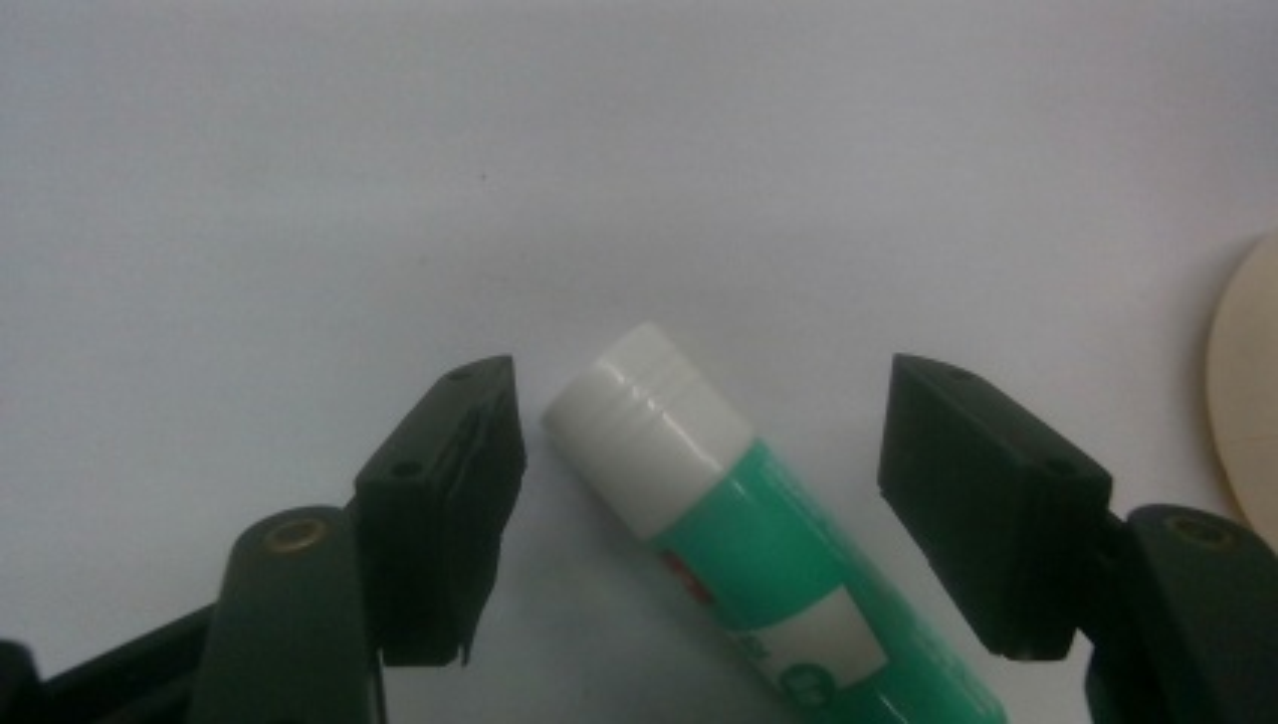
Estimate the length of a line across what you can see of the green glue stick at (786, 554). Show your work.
True size ≈ 2.2 cm
Endpoints: (717, 618), (826, 518)
Apparent size = √((826 − 717)² + (618 − 518)²) = 148 px
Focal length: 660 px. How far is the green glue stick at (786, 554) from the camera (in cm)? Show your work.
Distance = focal length × true size ÷ apparent size = 660 × 2.2 ÷ 148 = 9.8 cm
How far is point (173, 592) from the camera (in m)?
0.107
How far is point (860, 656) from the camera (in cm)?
9.3
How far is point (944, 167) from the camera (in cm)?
14.4
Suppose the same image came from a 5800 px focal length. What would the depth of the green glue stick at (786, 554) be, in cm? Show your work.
Distance = focal length × true size ÷ apparent size = 5800 × 2.2 ÷ 148 = 86.2 cm
